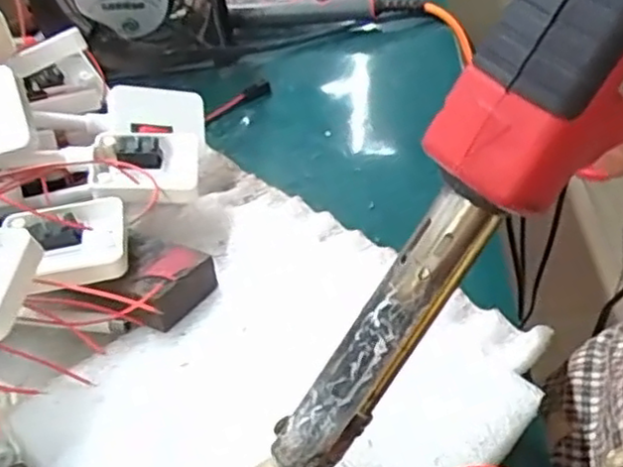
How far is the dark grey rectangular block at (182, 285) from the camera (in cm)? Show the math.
Edges: (140, 319), (211, 256)
Physical size: about 3.8 cm
Size in pixels = sqrt((211 - 140)^2 + (319 - 256)^2) = 95 px
Focal length: about 710 px
Distance = focal length * physical size / size in pixels = 710 * 3.8 / 95 = 28.4 cm
